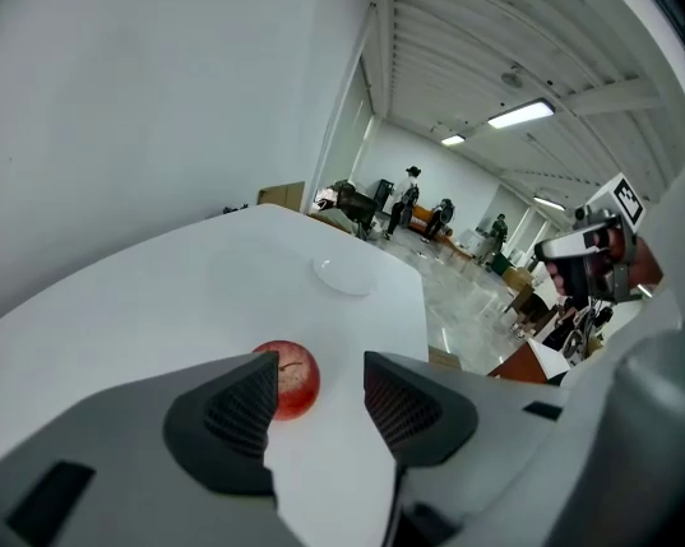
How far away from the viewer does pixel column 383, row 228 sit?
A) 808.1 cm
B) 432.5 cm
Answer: B
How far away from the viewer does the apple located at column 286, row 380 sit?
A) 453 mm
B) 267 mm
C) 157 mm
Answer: C
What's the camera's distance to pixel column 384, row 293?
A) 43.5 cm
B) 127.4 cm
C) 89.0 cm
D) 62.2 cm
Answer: A
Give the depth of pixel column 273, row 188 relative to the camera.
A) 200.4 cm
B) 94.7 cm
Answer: B
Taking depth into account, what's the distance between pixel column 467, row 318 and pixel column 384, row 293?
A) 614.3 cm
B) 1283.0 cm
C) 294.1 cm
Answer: C
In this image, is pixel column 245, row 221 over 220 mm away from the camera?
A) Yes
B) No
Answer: A
